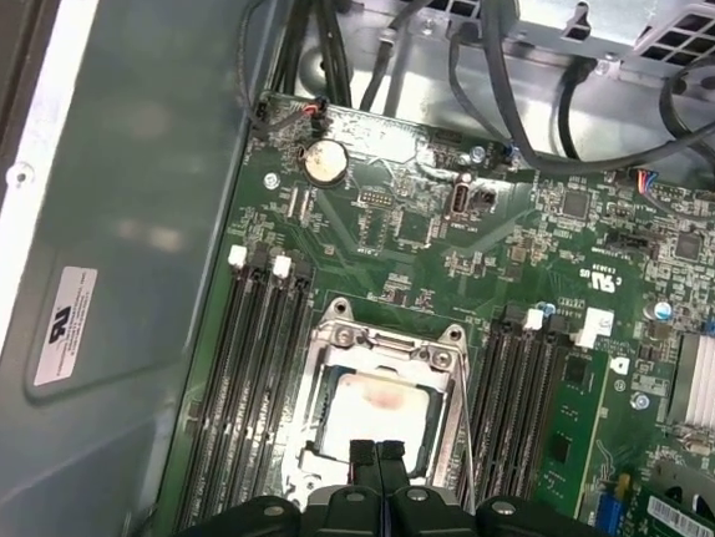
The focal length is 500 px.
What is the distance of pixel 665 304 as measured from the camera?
230mm

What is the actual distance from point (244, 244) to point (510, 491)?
0.556 feet

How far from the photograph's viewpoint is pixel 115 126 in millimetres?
127

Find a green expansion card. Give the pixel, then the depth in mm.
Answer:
(574, 446), 207 mm

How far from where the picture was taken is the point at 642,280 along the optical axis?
0.239 m

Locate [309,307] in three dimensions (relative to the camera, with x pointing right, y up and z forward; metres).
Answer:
(-0.023, -0.018, 0.235)

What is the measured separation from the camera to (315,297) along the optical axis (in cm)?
23.6

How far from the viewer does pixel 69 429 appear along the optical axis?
13.8cm

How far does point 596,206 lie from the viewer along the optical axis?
242 mm

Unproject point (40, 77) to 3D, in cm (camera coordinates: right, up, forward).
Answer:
(-5.8, 3.5, 8.9)

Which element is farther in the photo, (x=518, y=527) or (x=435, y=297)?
(x=435, y=297)

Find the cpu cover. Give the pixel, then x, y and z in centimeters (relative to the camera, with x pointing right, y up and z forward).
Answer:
(389, 337), at (1.5, -3.2, 23.0)

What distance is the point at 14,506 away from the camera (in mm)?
119

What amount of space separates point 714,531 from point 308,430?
0.518ft

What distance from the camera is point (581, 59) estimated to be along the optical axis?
25.4 centimetres

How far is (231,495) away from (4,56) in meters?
0.199

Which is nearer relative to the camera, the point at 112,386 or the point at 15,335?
the point at 15,335

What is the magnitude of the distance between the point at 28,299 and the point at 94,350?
0.040 m

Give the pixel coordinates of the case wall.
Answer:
(116, 217)

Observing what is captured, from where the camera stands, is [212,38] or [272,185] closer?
[212,38]
